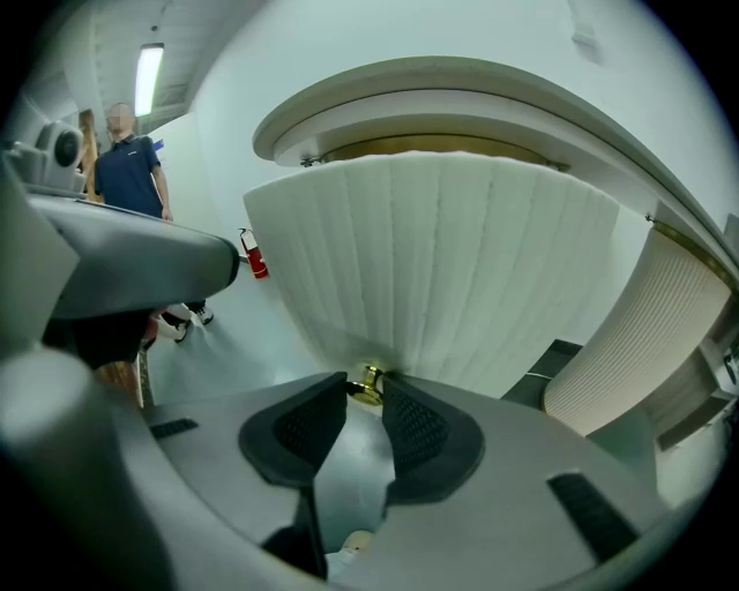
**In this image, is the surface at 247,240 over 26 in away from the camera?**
yes

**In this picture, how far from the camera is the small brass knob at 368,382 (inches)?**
4.2 in

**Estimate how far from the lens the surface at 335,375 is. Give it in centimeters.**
10.1 cm

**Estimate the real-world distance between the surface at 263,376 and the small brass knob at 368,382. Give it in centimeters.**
83.0 cm

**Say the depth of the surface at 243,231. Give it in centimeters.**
123.7 cm

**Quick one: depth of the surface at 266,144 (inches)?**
5.4 in

